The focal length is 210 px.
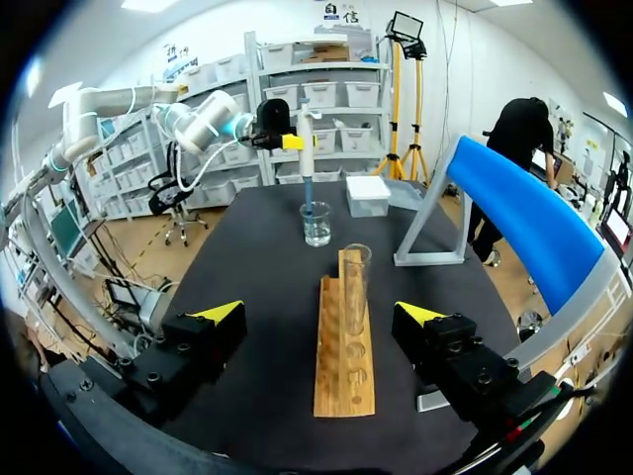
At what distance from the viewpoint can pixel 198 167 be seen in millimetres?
1896

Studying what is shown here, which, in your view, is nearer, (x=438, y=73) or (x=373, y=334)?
(x=373, y=334)

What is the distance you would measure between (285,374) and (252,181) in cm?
199.0

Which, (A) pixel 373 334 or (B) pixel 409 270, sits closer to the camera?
(A) pixel 373 334

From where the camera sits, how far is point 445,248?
42.5 centimetres

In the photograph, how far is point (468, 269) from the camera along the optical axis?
36.6cm

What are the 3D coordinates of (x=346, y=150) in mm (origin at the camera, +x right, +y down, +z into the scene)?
(238, -732, 1805)

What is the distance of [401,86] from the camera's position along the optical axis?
1.710 m

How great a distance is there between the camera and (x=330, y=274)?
0.402 m

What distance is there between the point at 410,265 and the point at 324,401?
0.304 m

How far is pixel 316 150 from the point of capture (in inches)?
69.00

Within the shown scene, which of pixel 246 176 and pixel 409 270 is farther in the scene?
pixel 246 176

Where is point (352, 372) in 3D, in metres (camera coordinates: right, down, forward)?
(0.033, 0.146, 0.177)

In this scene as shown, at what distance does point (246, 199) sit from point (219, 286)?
38.1 centimetres

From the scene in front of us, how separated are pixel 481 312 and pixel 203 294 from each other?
547 mm

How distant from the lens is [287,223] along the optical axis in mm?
552

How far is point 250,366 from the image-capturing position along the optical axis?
25.5 cm
